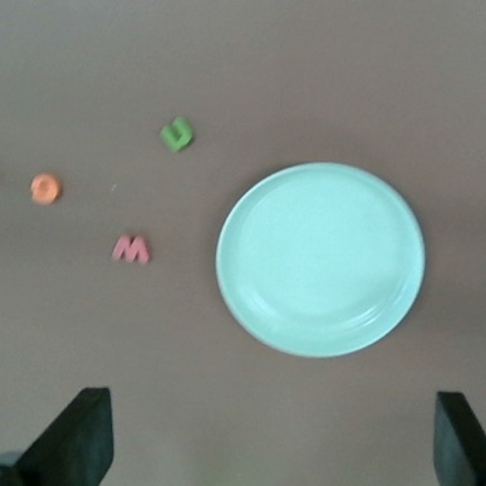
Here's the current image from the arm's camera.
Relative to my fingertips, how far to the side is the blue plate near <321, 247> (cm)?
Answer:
2.2 cm right
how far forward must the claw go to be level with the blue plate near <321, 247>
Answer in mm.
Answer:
about 380 mm
